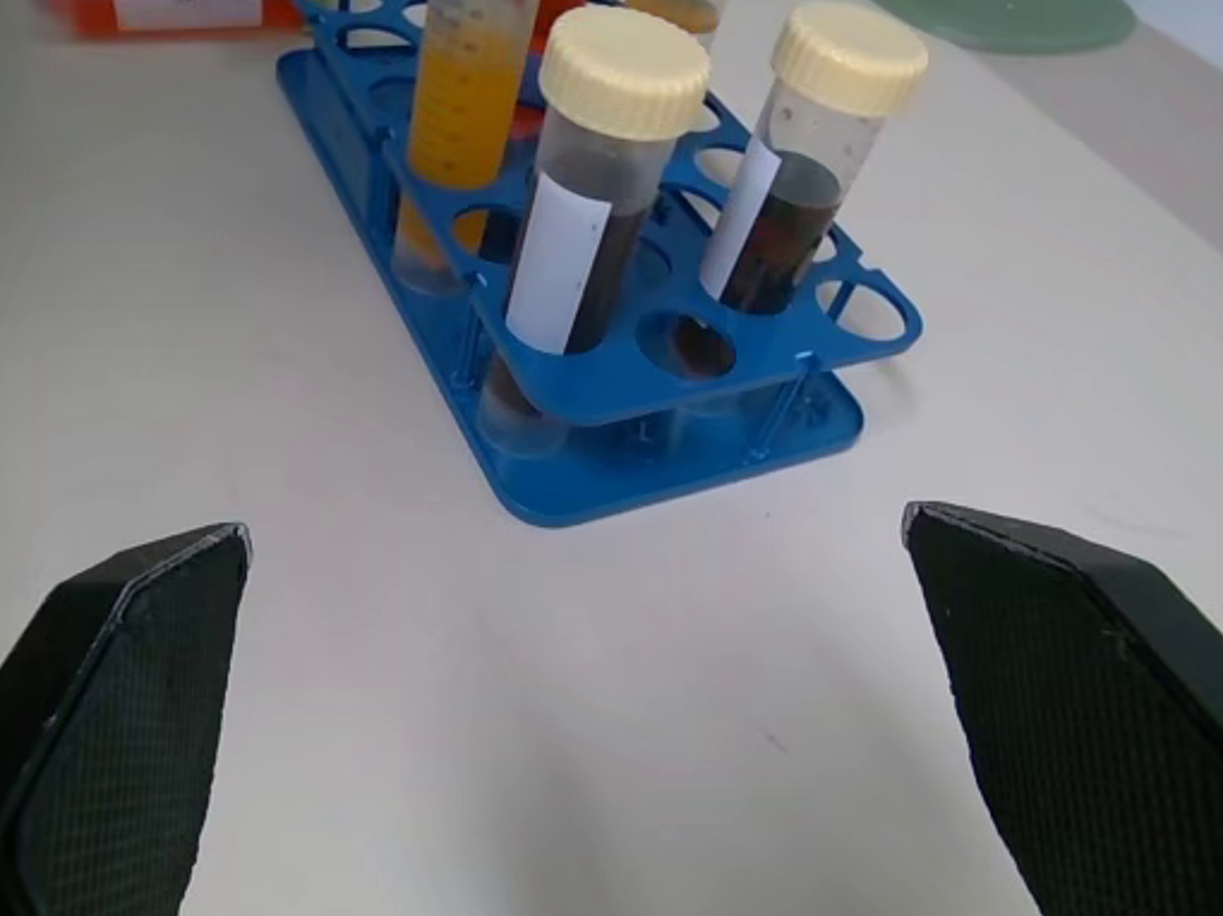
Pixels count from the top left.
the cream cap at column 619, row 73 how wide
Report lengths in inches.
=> I'd say 1.3in.
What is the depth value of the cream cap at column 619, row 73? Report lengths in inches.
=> I'd estimate 7.2in.
